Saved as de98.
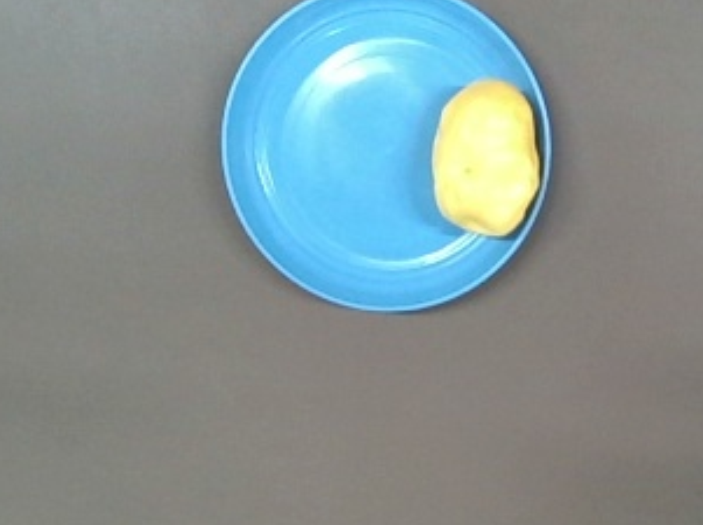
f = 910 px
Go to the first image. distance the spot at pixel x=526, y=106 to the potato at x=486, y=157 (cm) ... 4.0
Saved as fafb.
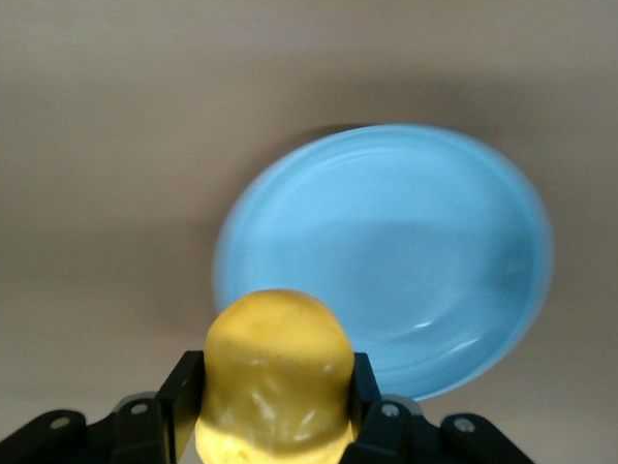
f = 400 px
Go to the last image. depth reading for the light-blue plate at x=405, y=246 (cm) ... 25.9
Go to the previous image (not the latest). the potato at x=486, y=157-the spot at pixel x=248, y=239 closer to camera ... potato at x=486, y=157
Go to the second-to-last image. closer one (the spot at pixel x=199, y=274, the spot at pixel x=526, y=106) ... spot at pixel x=526, y=106
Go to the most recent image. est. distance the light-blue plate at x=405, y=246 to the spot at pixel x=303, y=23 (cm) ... 14.6
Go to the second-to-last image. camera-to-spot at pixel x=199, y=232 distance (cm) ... 60.2
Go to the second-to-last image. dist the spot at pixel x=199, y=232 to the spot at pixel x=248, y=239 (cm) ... 3.2
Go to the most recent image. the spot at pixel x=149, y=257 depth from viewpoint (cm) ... 27.1
